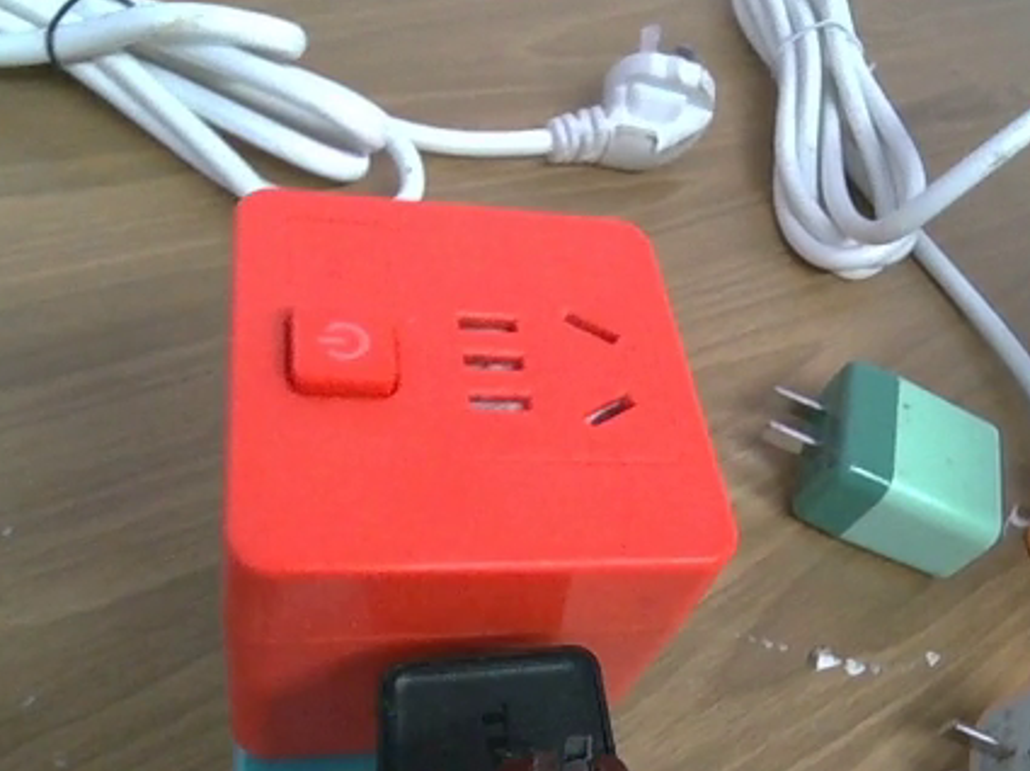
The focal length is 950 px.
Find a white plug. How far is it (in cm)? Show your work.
Pixel: (650, 115)
Edge pixels: (591, 163), (694, 60)
Size in pixels = sqrt((694 - 591)^2 + (163 - 60)^2) = 146 px
True size ≈ 4.3 cm
Depth = focal length * true size / size in pixels = 950 * 4.3 / 146 = 28.0 cm
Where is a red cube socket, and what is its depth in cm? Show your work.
Pixel: (473, 466)
Edge pixels: (229, 475), (718, 475)
Size in pixels = 718 - 229 = 489 px
True size ≈ 5.8 cm
Depth = focal length * true size / size in pixels = 950 * 5.8 / 489 = 11.3 cm
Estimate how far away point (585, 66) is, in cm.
32.5
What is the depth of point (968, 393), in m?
0.292
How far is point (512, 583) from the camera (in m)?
0.106
